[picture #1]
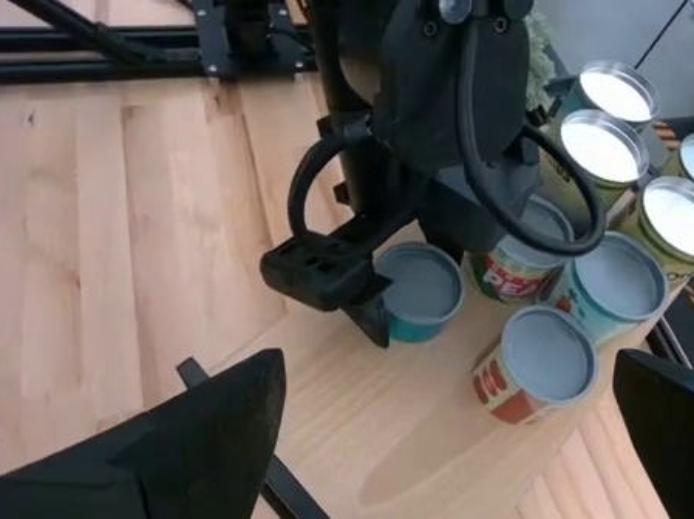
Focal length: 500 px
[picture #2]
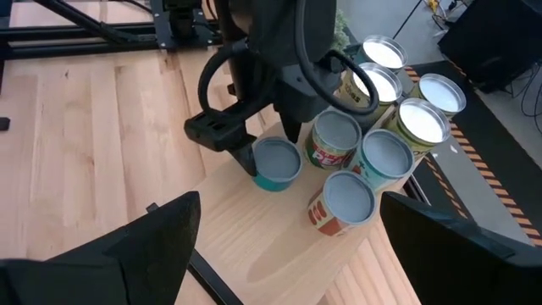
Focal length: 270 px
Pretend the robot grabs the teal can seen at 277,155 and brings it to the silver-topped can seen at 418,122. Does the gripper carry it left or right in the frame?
Right

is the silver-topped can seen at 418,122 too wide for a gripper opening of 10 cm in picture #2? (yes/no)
No

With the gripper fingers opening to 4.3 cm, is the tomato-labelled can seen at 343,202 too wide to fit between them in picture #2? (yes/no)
Yes

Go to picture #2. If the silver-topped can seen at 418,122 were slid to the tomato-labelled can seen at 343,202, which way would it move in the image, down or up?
Down

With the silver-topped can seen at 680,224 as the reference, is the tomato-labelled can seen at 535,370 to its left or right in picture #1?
Left

